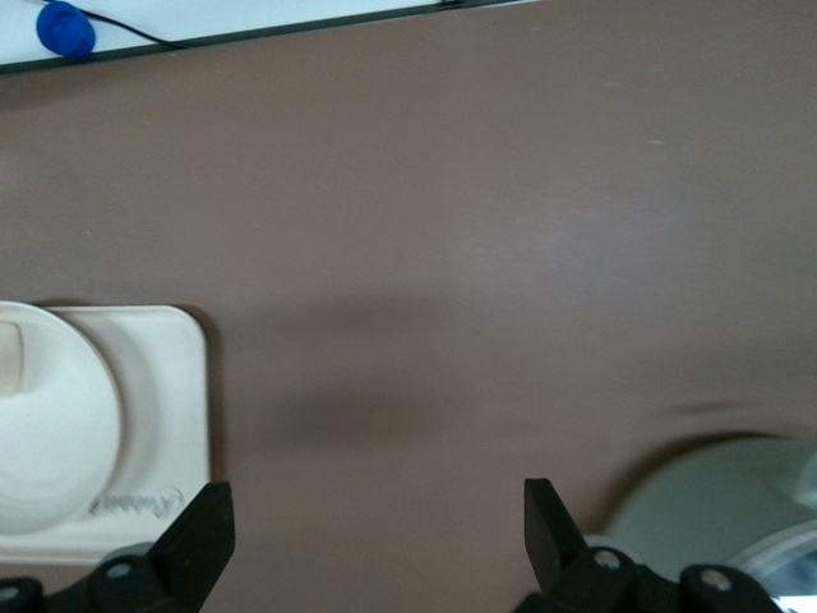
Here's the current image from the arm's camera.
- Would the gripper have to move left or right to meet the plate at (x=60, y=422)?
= left
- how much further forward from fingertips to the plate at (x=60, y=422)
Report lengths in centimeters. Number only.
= 25.9
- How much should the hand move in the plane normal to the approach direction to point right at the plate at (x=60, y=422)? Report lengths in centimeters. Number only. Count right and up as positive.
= [-29.3, -6.9]
